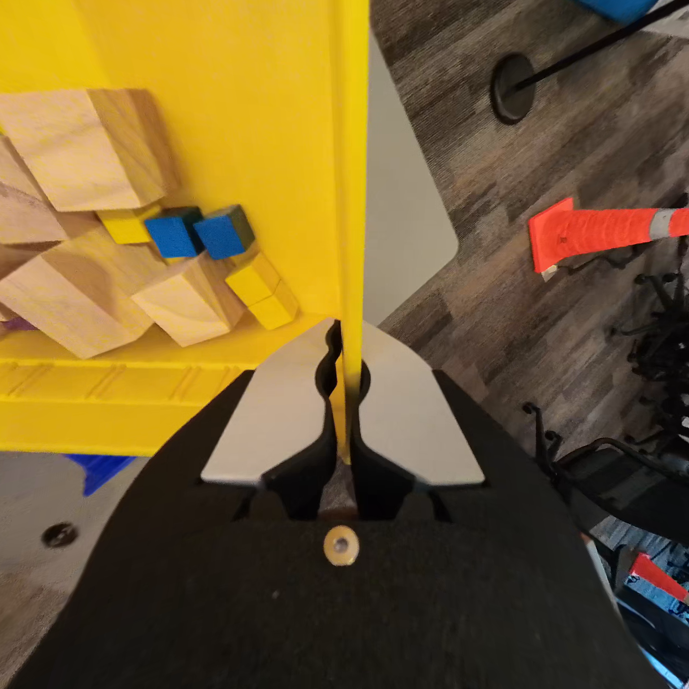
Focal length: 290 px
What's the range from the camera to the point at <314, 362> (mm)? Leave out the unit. 98
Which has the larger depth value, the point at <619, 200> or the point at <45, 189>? point at <619, 200>
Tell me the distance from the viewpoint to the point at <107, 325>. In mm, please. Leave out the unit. 151
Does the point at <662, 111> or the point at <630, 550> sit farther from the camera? point at <662, 111>
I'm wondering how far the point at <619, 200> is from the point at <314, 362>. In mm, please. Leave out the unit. 2440
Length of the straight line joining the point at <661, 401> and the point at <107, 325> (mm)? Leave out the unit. 3923
